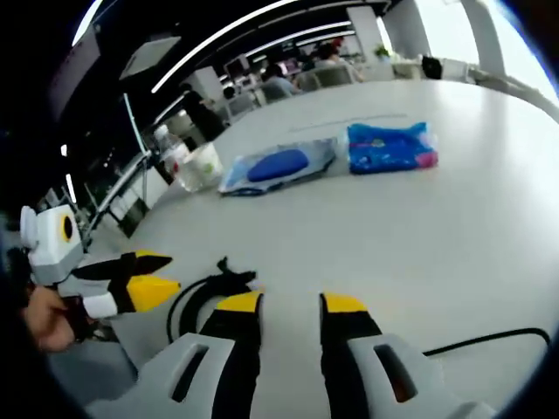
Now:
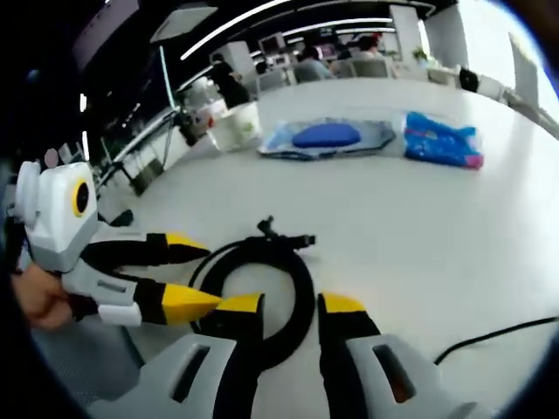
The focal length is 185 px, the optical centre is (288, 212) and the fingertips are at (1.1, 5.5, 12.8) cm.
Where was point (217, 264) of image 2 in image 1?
[191, 299]
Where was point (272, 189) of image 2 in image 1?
[230, 228]
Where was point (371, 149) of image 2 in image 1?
[315, 173]
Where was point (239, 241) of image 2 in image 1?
[204, 279]
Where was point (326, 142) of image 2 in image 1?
[277, 172]
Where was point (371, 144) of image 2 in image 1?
[316, 167]
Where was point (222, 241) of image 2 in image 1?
[194, 279]
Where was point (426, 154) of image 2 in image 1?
[372, 165]
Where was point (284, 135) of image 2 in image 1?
[240, 171]
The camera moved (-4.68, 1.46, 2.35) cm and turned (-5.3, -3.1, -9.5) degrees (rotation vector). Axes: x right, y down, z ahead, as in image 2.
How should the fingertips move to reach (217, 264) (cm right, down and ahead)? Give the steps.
Same point in image 1: (191, 299)
Lens distortion: too large to triangulate
Depth by eye: about 15.7 cm
Right of the camera: about -6.6 cm
Down from the camera: about 4.9 cm
From the fingertips = (right, down, depth) - fingertips = (-6.6, 4.9, 15.7) - (1.1, 5.5, 12.8) = (-7.7, -0.6, 2.9) cm
If I closed now, would that point be between the fingertips? no
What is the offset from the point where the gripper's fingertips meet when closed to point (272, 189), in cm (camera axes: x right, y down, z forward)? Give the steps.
Same point in image 1: (230, 228)
Lens distortion: small
With the camera's turn undone = (230, 228) rotated by (5.3, 3.1, 9.5) degrees = (240, 202)
Shift in x = 240 - 272 = -32 px
Pixels from centre = 240 - 288 = -48 px
Depth = (focal length * move right - pixels from centre * move ahead) / shift = (185 * (-4.68) - (-48) * 2.35) / (-32) = (-865.8 - (-112.8)) / (-32) = -753 / (-32) = 23.5 cm
Right of the camera = (x - centre x) * depth / focal length = (272 - 288) * 23.5 / 185 = -2.0 cm
Down from the camera = (y - centre y) * depth / focal length = (189 - 212) * 23.5 / 185 = -2.9 cm
From the fingertips = (right, down, depth) - fingertips = (-2.0, -2.9, 23.5) - (1.1, 5.5, 12.8) = (-3.1, -8.4, 10.7) cm
If I closed now, would that point be between the fingertips? no
